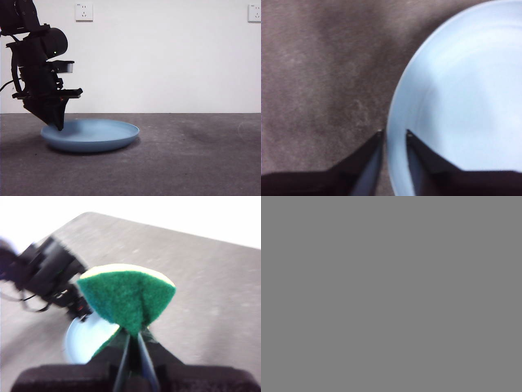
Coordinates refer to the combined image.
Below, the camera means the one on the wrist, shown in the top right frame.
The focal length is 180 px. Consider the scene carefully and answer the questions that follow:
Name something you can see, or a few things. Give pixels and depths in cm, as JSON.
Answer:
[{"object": "plate", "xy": [457, 101], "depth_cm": 16.1}]

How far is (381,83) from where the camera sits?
0.544 feet

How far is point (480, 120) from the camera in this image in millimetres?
160

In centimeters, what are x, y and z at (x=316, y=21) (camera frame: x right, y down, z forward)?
(-7.1, -7.0, 17.0)

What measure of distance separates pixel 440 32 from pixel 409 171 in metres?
0.105

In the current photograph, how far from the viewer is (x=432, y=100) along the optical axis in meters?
0.160

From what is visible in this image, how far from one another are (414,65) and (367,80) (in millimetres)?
46

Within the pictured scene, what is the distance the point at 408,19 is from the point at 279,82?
0.128 m

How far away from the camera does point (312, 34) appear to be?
168mm

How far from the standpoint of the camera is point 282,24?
169mm

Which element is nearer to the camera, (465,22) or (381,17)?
(465,22)

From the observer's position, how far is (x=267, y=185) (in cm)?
5.3

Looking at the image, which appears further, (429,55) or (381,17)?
(381,17)

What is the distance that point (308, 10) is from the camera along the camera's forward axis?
0.170m

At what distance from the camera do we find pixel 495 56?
0.534 ft

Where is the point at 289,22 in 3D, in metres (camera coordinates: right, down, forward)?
(-0.096, -0.069, 0.169)

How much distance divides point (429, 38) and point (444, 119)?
0.068 metres
